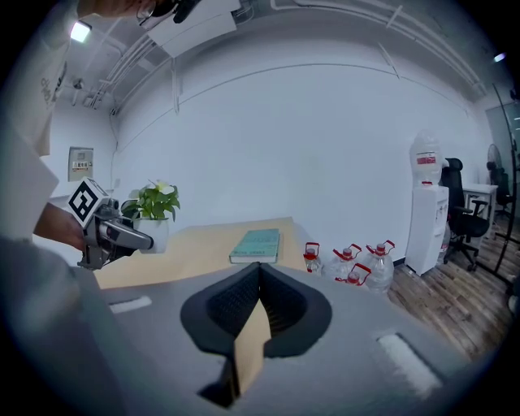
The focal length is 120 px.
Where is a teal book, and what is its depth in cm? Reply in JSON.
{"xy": [256, 242], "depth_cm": 48.5}
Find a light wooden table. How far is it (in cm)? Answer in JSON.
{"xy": [199, 244], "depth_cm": 62.4}
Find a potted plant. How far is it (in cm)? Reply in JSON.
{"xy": [153, 218], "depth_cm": 18.4}
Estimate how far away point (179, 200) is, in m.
1.123
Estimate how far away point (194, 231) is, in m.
0.876
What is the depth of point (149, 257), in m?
0.471
